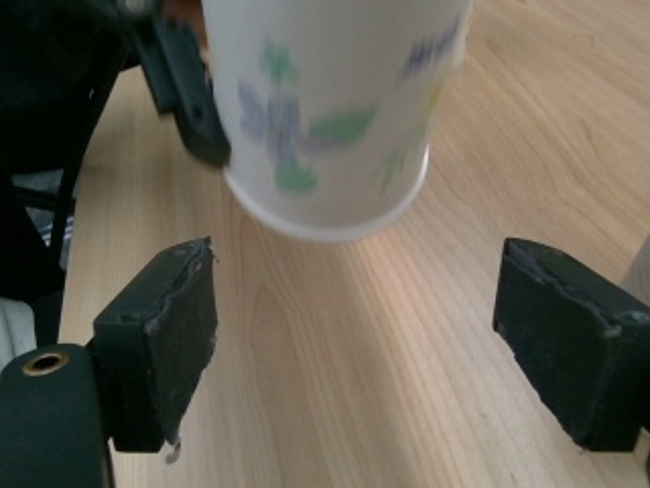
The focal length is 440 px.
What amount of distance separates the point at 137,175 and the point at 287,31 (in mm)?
287

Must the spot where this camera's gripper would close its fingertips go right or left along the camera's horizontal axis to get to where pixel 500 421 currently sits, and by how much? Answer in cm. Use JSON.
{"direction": "right", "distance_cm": 6.7}

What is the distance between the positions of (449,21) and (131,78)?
427mm

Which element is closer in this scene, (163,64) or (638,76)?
(163,64)

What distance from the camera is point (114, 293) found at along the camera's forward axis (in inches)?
10.69

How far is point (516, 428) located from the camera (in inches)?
7.24

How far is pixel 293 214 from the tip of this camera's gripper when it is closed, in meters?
0.028

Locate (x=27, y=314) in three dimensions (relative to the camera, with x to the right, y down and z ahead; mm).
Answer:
(-224, 53, 328)

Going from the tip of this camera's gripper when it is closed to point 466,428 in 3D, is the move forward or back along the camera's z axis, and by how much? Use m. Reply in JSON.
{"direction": "forward", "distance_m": 0.076}

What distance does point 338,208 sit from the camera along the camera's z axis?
0.125 metres

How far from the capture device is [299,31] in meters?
0.086

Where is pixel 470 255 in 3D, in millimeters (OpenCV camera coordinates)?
(78, 6, 239)

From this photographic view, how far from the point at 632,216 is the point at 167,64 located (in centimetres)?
23.7

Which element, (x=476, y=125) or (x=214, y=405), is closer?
(x=214, y=405)

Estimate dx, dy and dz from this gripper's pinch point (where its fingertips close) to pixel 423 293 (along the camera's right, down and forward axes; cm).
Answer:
(4.4, 1.9, 11.8)

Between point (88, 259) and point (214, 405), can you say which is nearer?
point (214, 405)

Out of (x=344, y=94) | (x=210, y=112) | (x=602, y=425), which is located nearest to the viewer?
(x=602, y=425)

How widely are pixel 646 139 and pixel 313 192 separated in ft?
0.806

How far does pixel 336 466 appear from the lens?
0.620 ft

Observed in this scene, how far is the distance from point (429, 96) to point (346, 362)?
14.5 cm

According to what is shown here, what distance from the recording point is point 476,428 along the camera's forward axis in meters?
0.187

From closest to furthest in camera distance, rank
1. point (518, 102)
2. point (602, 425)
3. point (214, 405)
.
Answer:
point (602, 425) < point (214, 405) < point (518, 102)

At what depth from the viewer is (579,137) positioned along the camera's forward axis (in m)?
0.275

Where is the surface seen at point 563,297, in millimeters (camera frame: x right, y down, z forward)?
(41, 9, 76)

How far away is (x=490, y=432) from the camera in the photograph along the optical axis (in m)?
0.185

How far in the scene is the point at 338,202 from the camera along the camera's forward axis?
4.86 inches

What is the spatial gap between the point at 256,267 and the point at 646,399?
0.707ft
